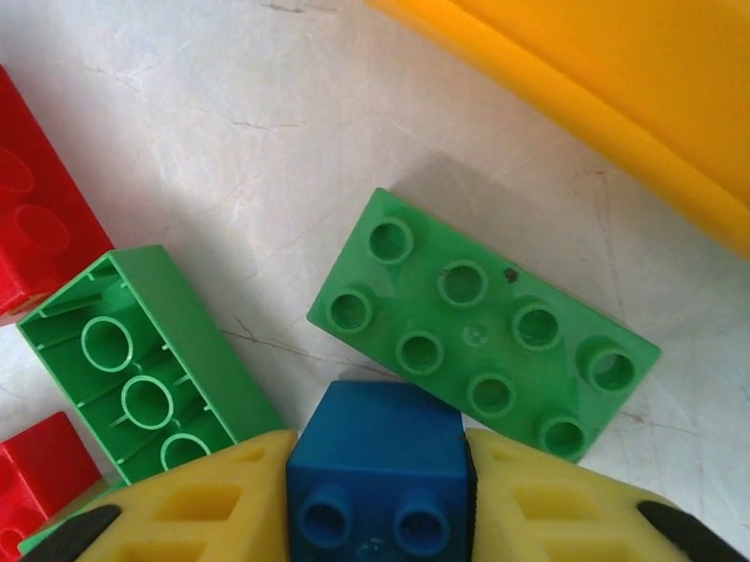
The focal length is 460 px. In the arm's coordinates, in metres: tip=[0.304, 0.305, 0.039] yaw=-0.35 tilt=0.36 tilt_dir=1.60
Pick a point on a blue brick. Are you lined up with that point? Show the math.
Blue brick: at (381, 463)
Spot straight below the gripper: (376, 456)
Error right in the image ≈ 0.003 m
Error up in the image ≈ 0.007 m
Image right, in the arm's axes = (cos(yaw), sin(yaw)) = (cos(-0.35), sin(-0.35)) = (0.939, -0.343)
Image up, in the arm's axes = (-sin(yaw), cos(yaw)) = (0.343, 0.939)
Move = error right · image right + error up · image up = 0.003 · (0.939, -0.343) + 0.007 · (0.343, 0.939) = (0.005, 0.006) m
Target = tip + move = (0.304, 0.305) + (0.005, 0.006) = (0.309, 0.311) m
Length of the move = √(0.005² + 0.006²) = 0.008 m
Lined up (within 0.02 m)? 0.008 < 0.02, so yes
